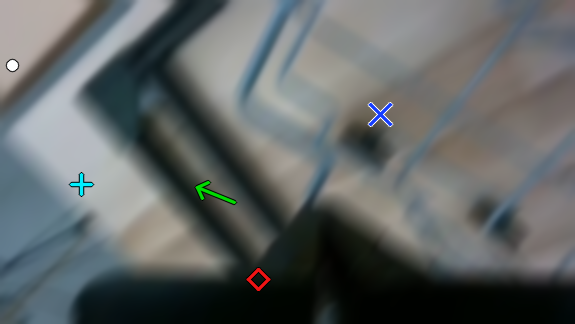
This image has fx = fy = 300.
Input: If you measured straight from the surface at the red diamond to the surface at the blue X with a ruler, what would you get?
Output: 23.6 centimeters
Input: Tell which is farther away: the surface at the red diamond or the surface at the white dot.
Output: the surface at the white dot
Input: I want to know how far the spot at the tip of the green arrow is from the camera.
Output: 29.0 centimeters
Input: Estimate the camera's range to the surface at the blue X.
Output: 25.0 centimeters
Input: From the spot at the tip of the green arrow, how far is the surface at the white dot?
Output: 22.1 centimeters
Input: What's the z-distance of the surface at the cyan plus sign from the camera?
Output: 31.4 centimeters
